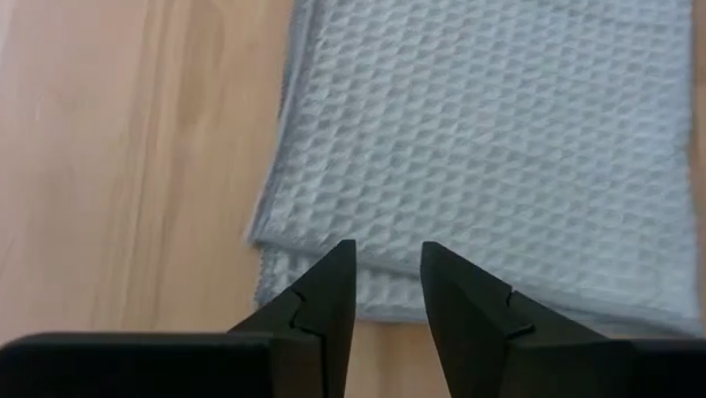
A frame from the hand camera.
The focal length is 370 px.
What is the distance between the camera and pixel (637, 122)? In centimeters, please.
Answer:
Estimated at 16.4 centimeters.
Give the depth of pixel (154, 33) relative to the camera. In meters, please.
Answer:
Looks like 0.156 meters.
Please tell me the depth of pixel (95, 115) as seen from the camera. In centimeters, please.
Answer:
I'd say 14.7 centimeters.
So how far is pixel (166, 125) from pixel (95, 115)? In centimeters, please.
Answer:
Around 2.7 centimeters, point to point.
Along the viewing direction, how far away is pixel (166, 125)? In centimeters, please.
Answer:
Close to 14.9 centimeters.
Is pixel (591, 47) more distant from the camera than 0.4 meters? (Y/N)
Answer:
N.
